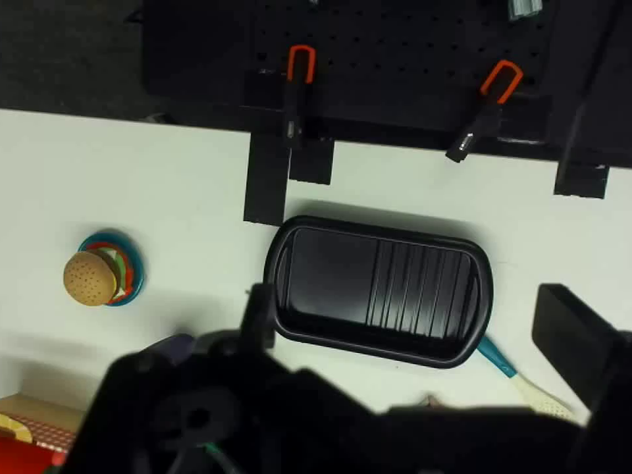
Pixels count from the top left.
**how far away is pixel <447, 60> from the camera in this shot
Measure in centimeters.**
51.0 centimeters.

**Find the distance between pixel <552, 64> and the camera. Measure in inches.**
19.5 inches, roughly.

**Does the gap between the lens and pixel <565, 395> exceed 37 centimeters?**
yes

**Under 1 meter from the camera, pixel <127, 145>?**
yes

